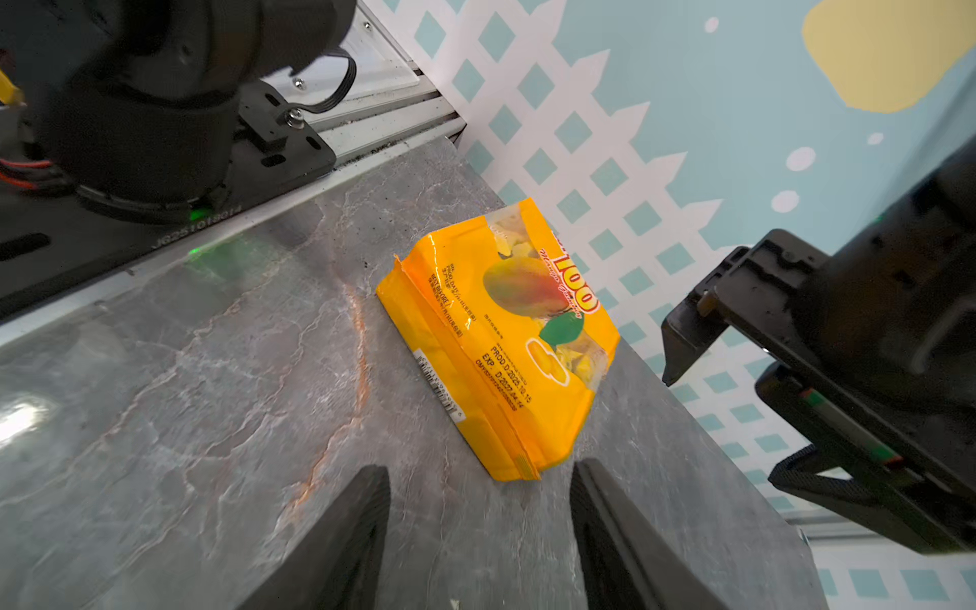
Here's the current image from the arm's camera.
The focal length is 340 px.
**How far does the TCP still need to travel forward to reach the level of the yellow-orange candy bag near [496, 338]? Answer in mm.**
96 mm

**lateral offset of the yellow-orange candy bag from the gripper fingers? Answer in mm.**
7 mm right

